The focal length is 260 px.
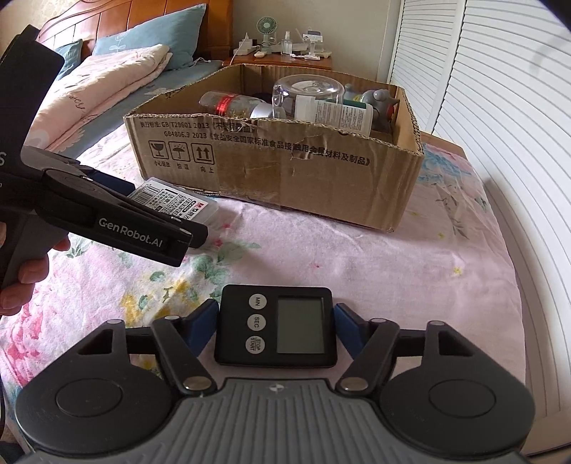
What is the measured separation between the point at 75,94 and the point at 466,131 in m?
1.077

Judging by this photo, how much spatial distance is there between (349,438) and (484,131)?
601mm

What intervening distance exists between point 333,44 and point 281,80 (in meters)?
1.384

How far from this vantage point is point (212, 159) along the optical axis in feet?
0.667

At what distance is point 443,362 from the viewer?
58 millimetres

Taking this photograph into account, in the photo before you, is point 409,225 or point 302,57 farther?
point 302,57

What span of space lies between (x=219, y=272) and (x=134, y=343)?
106mm

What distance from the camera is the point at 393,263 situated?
19.0cm

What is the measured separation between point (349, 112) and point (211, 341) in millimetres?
242

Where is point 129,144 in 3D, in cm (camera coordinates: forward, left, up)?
(31.4, 20.7, 14.1)

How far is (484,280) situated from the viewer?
0.567 feet

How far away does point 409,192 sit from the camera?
169 mm

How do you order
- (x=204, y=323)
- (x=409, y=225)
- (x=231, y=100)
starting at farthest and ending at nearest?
(x=231, y=100)
(x=409, y=225)
(x=204, y=323)

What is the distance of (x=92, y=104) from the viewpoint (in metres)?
0.605

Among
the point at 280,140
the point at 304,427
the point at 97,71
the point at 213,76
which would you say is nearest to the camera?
the point at 304,427

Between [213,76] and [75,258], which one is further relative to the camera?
[213,76]

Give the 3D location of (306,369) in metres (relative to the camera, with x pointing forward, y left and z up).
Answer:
(0.128, -0.015, -0.065)

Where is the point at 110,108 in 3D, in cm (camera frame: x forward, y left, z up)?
(66.5, 54.6, 44.9)

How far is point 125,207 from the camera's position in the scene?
0.380 ft

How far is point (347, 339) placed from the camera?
11.2 cm

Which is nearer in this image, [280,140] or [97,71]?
[280,140]

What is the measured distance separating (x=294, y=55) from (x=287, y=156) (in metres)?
1.171

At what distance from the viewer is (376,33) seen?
3.307ft
